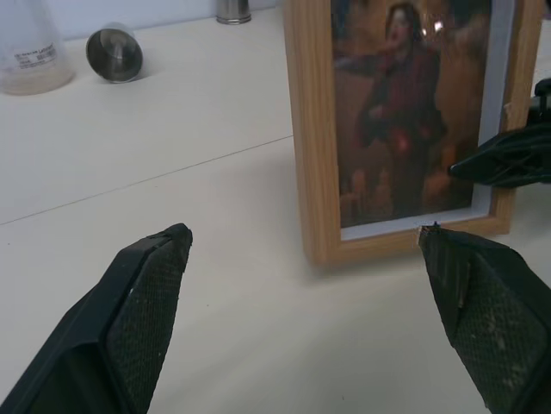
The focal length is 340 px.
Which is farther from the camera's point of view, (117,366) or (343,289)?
(343,289)

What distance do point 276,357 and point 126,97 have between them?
13.04 inches

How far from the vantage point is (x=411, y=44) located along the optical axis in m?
0.164

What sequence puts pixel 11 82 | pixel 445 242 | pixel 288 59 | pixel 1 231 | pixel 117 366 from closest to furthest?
pixel 117 366 < pixel 445 242 < pixel 288 59 < pixel 1 231 < pixel 11 82

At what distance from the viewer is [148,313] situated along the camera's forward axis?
0.235ft

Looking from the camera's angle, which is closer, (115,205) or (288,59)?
(288,59)

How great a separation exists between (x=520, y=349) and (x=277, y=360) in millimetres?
120

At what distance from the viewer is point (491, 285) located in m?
0.068

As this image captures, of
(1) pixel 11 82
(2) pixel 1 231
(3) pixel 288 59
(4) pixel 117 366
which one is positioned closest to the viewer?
(4) pixel 117 366

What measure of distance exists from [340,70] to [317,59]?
0.016 metres

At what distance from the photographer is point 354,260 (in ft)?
0.674

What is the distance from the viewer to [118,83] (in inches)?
15.72

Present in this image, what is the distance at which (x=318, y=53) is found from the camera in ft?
0.487

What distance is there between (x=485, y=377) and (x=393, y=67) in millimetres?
143

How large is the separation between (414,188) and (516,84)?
0.234ft

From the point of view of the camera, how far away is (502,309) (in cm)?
6.5

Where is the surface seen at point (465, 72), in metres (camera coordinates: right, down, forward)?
(0.098, -0.070, 0.174)

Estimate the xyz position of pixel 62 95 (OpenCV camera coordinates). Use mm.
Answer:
(-243, -129, 382)

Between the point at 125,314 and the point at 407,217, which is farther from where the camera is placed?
the point at 407,217

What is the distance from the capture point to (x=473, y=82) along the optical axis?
0.577 ft

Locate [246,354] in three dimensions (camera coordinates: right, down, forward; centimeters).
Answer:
(-1.4, 7.0, 16.3)

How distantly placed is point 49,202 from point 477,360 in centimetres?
28.0

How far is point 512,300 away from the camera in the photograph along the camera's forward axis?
0.205ft
